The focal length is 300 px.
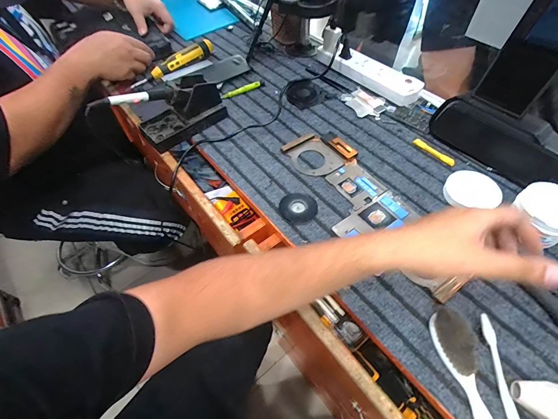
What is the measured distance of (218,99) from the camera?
1.980 ft

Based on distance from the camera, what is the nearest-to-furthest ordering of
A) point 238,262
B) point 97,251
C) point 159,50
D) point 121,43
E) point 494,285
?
point 238,262
point 494,285
point 121,43
point 159,50
point 97,251

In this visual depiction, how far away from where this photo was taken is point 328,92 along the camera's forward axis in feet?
2.154

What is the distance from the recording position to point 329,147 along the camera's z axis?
54.9cm

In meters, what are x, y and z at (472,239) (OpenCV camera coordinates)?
(0.167, 0.026, 0.257)

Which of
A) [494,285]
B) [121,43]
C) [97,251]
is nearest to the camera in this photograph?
[494,285]

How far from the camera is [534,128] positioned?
44.8 cm

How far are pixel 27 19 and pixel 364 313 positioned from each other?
99.8 cm

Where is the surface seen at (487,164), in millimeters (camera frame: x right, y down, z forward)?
(360, -78, 515)

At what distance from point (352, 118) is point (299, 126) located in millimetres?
110

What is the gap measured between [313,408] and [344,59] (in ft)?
3.328

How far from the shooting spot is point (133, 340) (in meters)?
0.256

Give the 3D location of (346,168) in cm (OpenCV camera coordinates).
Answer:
(11.7, -7.1, 51.8)

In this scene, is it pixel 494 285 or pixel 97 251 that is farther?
pixel 97 251

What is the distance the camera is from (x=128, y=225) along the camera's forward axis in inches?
30.29

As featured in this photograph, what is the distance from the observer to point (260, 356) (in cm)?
64.6

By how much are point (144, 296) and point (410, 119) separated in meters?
0.562

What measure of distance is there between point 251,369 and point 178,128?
0.511 meters

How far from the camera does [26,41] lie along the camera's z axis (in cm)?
72.3

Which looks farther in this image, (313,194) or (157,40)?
(157,40)

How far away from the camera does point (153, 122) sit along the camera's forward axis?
597 millimetres

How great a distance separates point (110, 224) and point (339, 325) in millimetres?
625

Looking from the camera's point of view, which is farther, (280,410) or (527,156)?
(280,410)
